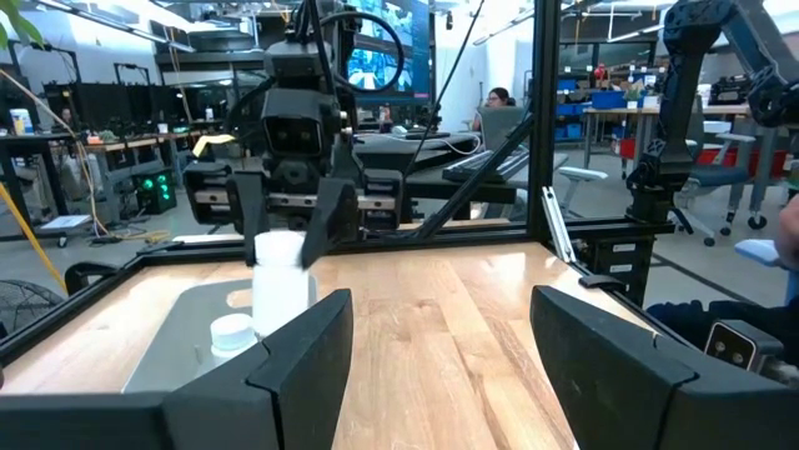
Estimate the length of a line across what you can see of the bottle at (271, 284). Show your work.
Real span: about 3.9 cm
Endpoints: (252, 284), (308, 284)
Span in the image = 308 - 252 = 56 px
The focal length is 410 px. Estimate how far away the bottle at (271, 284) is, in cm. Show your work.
Depth = focal length * real span / span in the image = 410 * 3.9 / 56 = 28.6 cm
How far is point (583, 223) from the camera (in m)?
0.779
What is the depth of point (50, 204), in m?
3.524
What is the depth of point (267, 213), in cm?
34.2
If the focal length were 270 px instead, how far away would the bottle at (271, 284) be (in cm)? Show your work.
Depth = focal length * real span / span in the image = 270 * 3.9 / 56 = 18.8 cm
